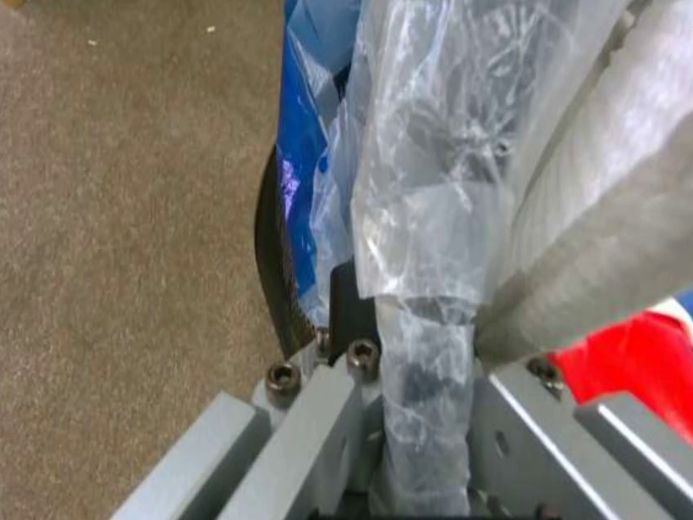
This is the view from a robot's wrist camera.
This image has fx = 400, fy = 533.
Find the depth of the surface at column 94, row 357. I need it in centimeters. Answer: 36.4
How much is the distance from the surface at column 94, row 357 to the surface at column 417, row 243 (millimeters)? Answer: 377
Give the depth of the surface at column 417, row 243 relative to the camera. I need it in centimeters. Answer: 8.9
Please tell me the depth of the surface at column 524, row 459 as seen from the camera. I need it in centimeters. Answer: 7.8
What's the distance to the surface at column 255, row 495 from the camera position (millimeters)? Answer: 63
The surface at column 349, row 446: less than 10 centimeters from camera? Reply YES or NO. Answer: YES.
